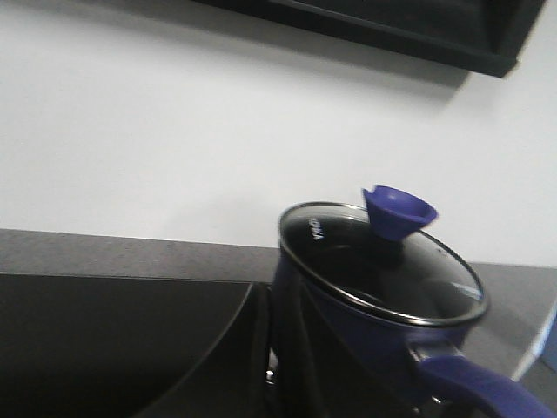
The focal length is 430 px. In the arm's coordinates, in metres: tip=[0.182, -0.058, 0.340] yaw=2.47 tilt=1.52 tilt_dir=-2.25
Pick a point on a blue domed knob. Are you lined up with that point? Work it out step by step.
Blue domed knob: pixel (397, 213)
Spot straight below the gripper: below the image
Error right in the image: about 0.096 m
Error up in the image: about 0.176 m
Image right, in the arm's axes = (cos(yaw), sin(yaw)) = (cos(2.47), sin(2.47)) = (-0.783, 0.622)
Image up, in the arm's axes = (-sin(yaw), cos(yaw)) = (-0.622, -0.783)
Move = error right * image right + error up * image up = 0.096 * (-0.783, 0.622) + 0.176 * (-0.622, -0.783) = (-0.185, -0.078) m
Goal = tip + move = (0.182, -0.058) + (-0.185, -0.078) = (-0.003, -0.136) m
Distance to move = sqrt((-0.185)^2 + (-0.078)^2) = 0.201 m
Lined up (within 0.02 m)? 0.201 >= 0.02, so no
